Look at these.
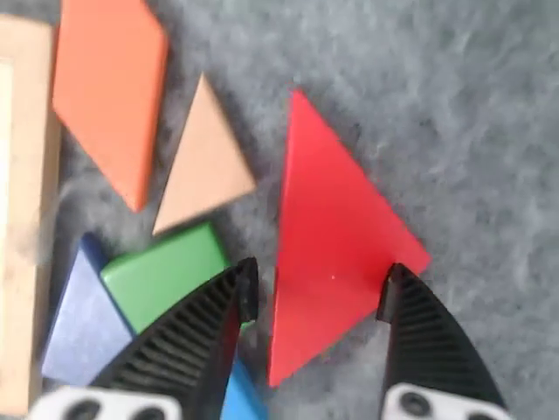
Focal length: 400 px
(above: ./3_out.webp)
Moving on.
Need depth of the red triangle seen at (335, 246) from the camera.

11.7 cm

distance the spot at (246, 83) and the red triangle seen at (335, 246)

5.4 cm

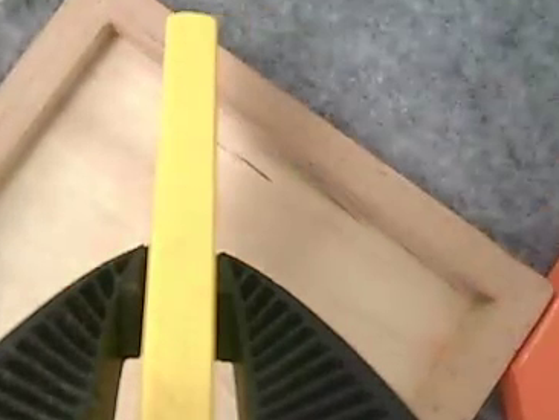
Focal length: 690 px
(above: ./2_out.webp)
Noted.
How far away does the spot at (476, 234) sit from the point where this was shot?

15.9 cm

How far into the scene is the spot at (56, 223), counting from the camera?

15.3 cm

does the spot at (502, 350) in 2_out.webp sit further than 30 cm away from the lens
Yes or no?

No

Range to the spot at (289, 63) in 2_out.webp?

16.1 cm

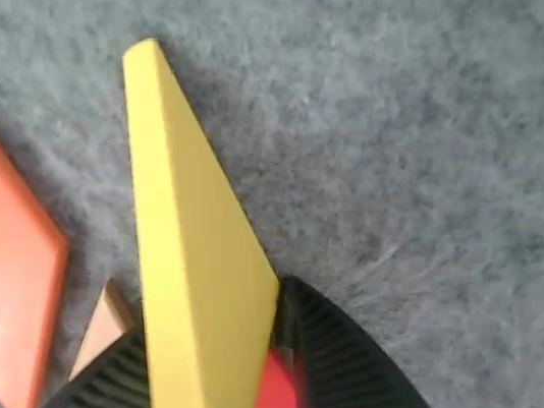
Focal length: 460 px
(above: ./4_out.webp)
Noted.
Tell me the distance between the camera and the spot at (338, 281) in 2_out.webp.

16.2 cm

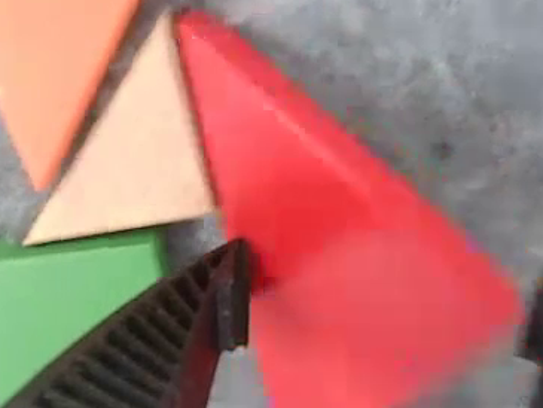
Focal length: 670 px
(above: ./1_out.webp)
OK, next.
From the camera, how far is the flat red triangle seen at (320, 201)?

10.5 cm

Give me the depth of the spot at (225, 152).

11.0 cm

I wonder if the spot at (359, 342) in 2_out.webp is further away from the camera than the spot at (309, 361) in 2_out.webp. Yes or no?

Yes

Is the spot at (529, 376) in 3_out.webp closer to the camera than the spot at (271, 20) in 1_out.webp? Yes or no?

No

